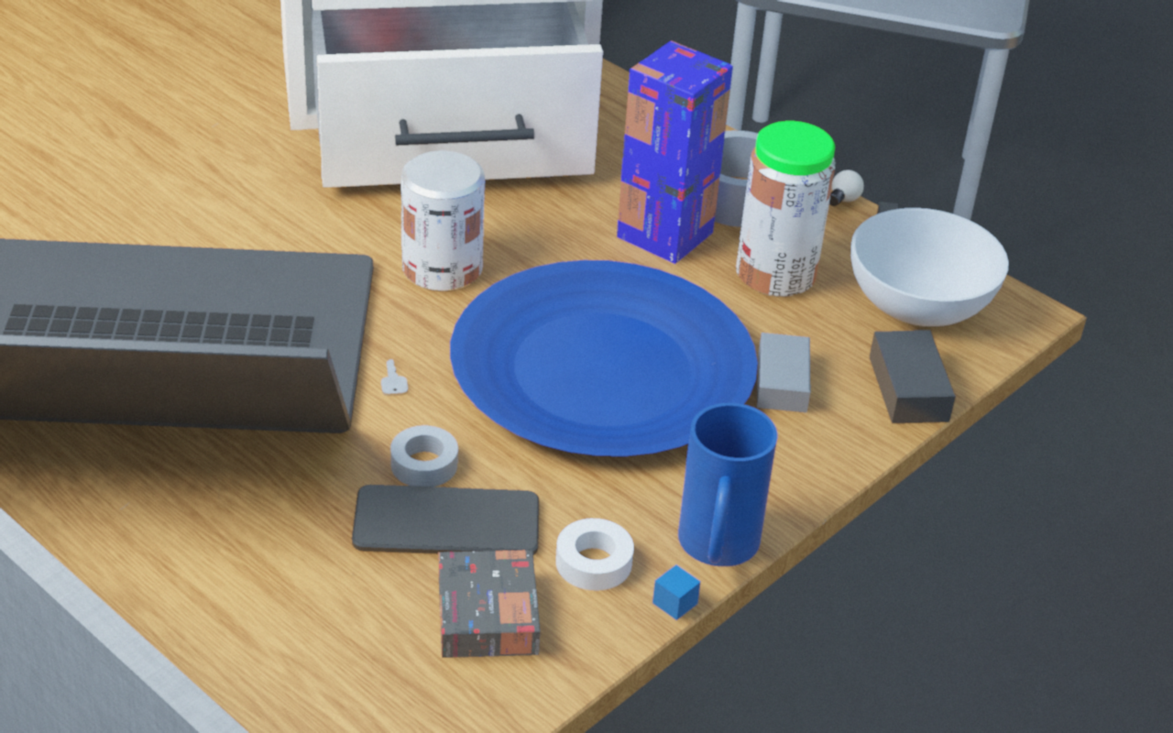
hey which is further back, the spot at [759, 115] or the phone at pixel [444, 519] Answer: The spot at [759, 115] is further away.
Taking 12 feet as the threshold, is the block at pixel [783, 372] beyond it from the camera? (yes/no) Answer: no
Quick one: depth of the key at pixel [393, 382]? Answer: Looks like 5.3 feet.
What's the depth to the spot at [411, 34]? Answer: About 6.2 feet.
